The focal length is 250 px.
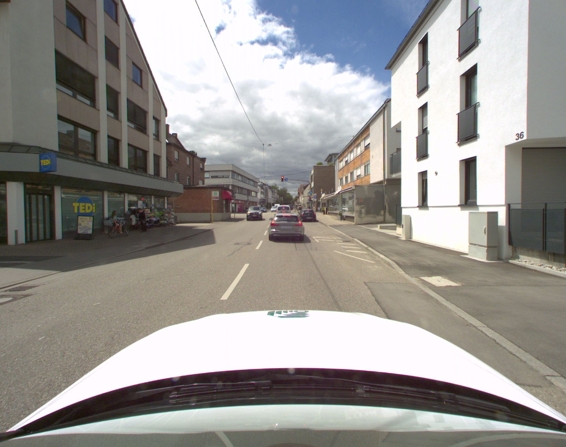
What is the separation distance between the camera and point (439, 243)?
33.9 feet

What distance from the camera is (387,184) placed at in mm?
21952

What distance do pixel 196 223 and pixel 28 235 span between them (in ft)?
56.2

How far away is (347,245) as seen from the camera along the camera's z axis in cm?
1178

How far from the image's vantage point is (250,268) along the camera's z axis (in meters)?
6.97

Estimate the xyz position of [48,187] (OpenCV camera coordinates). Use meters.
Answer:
(-10.50, -1.61, 11.39)

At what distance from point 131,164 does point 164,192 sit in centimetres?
316

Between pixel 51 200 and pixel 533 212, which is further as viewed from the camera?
pixel 51 200

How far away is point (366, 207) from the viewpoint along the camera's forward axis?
869 inches

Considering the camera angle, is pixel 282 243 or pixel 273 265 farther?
pixel 282 243

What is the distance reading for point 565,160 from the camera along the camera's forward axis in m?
7.18

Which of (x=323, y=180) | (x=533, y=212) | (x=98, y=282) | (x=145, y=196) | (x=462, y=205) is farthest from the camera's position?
(x=323, y=180)

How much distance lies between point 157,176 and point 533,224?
21.3 metres

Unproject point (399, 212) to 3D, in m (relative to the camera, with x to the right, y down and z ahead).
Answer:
(6.45, -0.59, 14.05)

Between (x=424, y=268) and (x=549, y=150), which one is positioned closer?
(x=424, y=268)

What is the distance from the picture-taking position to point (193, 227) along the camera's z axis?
22246 mm

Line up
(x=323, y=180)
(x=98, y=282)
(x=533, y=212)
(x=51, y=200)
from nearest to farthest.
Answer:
1. (x=98, y=282)
2. (x=533, y=212)
3. (x=51, y=200)
4. (x=323, y=180)

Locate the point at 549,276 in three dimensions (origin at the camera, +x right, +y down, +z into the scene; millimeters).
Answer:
(5757, 1128, 5519)

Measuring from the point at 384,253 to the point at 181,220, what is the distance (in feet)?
91.9

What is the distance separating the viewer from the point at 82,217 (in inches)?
493

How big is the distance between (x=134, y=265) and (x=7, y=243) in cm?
740

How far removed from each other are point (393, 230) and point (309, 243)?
769 centimetres

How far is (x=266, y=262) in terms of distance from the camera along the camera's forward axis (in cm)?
761
